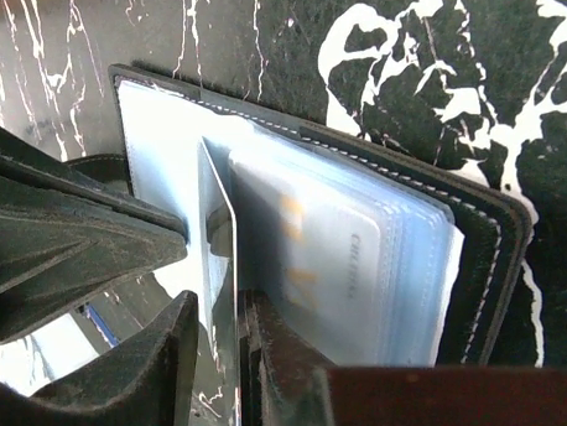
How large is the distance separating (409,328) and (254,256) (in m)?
0.051

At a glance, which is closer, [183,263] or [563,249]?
[563,249]

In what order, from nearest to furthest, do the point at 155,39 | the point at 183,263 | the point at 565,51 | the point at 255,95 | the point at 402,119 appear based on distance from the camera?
1. the point at 565,51
2. the point at 402,119
3. the point at 255,95
4. the point at 155,39
5. the point at 183,263

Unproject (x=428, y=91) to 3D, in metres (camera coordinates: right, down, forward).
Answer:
(0.028, -0.023, 0.098)

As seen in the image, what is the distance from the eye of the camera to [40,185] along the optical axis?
0.152 metres

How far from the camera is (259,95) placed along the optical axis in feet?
0.442

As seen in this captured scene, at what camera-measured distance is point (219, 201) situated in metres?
0.140

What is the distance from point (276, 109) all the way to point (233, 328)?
7.3 cm

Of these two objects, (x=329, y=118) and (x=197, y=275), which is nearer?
(x=329, y=118)

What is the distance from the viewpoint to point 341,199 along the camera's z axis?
4.19 inches

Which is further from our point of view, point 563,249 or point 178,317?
point 178,317

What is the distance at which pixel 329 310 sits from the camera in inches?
4.81

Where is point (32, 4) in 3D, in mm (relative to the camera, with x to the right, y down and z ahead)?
(-123, -103, 235)

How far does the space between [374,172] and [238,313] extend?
6.5 cm

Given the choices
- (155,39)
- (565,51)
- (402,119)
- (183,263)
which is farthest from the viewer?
(183,263)

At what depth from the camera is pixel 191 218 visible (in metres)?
0.172

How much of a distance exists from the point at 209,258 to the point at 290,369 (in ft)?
0.262

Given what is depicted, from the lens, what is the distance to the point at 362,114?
112mm

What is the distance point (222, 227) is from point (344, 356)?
1.96 inches

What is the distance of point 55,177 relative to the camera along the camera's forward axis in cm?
15.5

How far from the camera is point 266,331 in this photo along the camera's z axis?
0.105m

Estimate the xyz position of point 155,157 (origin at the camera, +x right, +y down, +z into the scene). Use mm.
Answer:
(-46, -20, 174)

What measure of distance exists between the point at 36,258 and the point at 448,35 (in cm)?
13.7
